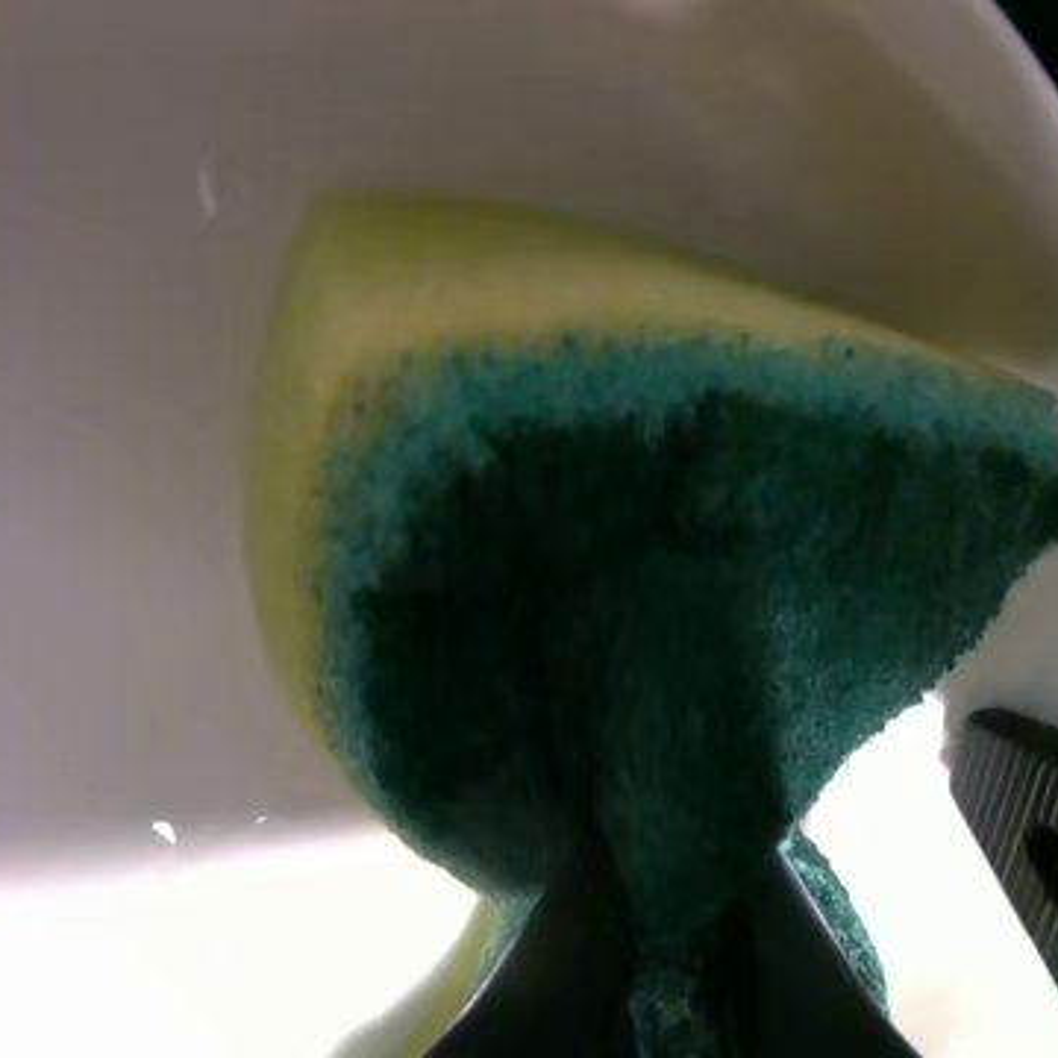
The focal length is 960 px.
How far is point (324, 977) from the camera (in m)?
0.121
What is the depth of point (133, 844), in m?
0.107
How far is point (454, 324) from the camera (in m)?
0.074
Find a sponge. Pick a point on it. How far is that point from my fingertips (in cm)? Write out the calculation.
Where the fingertips would meet: pixel (662, 869), depth ≈ 9.5 cm
Sponge: pixel (656, 512), depth ≈ 7.8 cm
Ahead = object depth - fingertip depth = 7.8 - 9.5 = -1.7 cm
Right of the fingertips ≈ 0.0 cm
Down from the fingertips ≈ -3.5 cm
Distance = sqrt(ahead^2 + right^2 + down^2) = sqrt((-1.7)^2 + 0.0^2 + (-3.5)^2) = 3.9 cm
